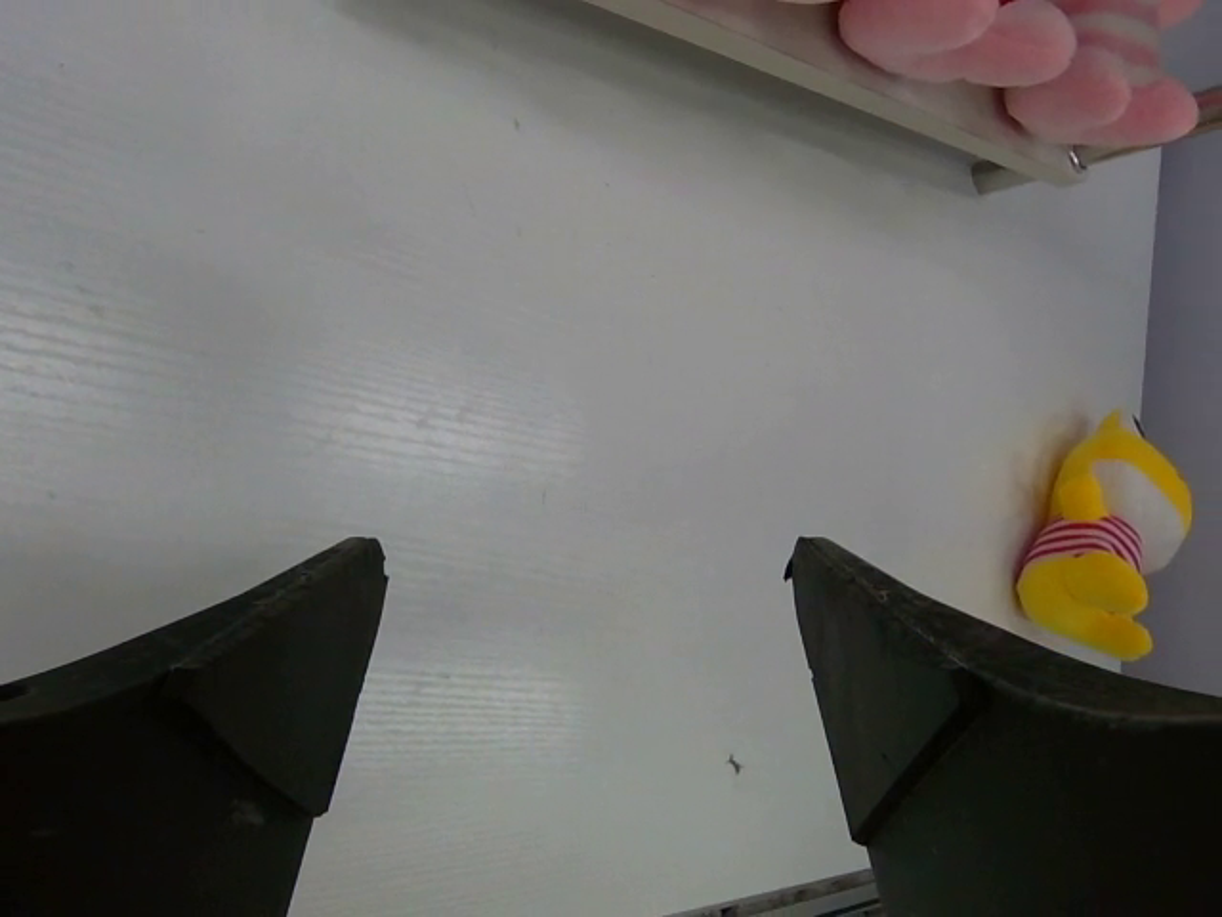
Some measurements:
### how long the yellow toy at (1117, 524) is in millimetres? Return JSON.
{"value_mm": 164}

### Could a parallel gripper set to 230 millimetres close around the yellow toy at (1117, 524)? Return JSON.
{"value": true}

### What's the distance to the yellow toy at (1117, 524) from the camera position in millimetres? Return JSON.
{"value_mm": 544}

